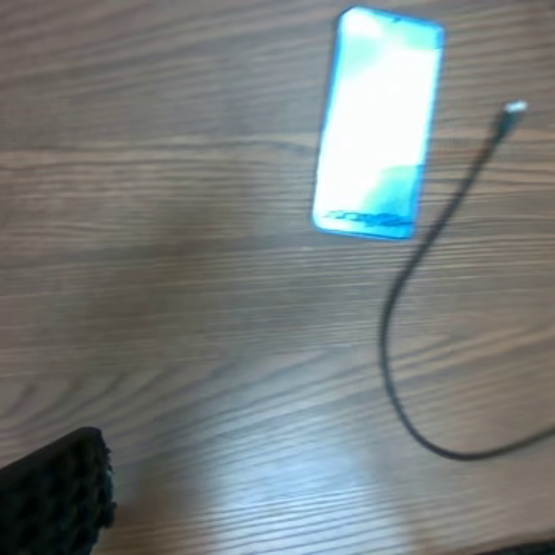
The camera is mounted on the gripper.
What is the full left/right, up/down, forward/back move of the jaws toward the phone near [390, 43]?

Right 0.027 metres, up 0.066 metres, forward 0.321 metres

